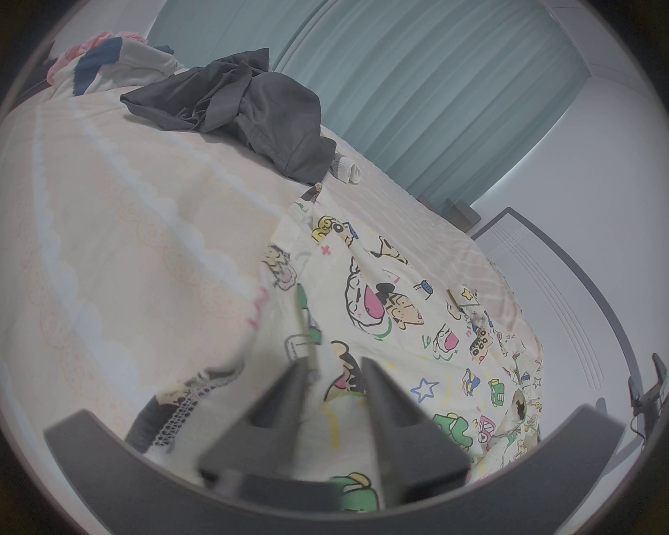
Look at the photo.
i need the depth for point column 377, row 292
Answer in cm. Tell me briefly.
The camera is separated from point column 377, row 292 by 15.8 centimeters.
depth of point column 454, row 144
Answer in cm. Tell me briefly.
In camera coordinates, point column 454, row 144 has a depth of 98.9 centimeters.
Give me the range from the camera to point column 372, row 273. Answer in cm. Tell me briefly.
Along the camera's viewing axis, point column 372, row 273 is 16.6 centimeters out.
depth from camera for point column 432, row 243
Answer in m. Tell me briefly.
Point column 432, row 243 appears at a camera distance of 0.492 meters.
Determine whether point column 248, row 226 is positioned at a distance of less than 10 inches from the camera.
yes
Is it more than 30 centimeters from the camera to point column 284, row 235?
no
